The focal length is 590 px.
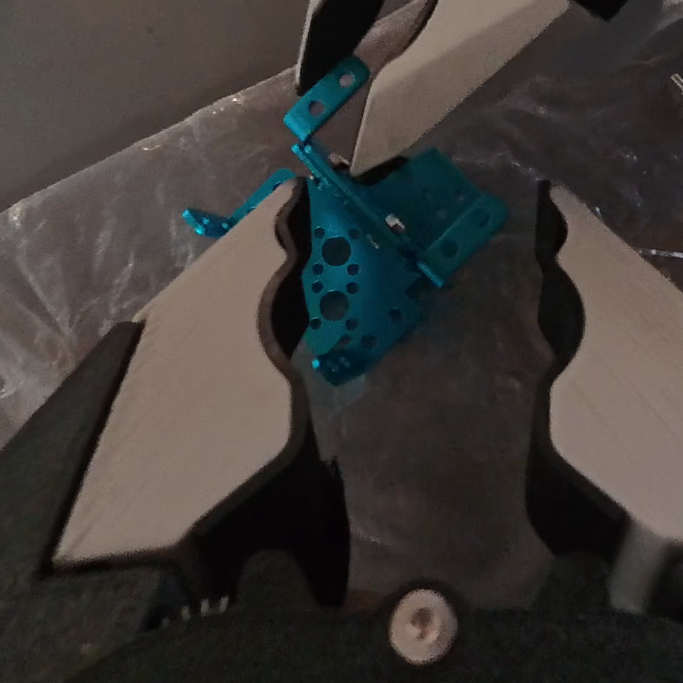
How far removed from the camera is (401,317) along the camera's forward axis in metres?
0.155

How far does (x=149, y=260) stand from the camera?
17.8 centimetres

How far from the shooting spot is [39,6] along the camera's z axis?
0.201 m

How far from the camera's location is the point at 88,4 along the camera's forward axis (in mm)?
199

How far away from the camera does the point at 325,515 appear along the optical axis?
159mm

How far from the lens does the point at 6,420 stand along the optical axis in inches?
6.83

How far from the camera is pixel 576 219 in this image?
0.355 ft

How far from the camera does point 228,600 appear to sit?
77 mm
